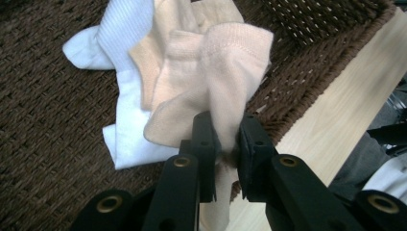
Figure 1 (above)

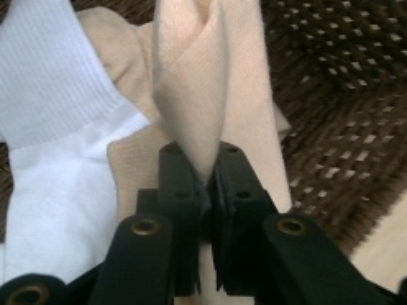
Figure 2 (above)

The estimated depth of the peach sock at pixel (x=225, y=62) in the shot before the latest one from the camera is 0.096 metres.
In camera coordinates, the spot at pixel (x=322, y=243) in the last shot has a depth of 0.069 metres.
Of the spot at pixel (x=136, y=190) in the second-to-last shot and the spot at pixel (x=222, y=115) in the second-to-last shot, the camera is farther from the spot at pixel (x=136, y=190) in the second-to-last shot.
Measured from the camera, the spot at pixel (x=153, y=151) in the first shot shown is 0.211 metres away.
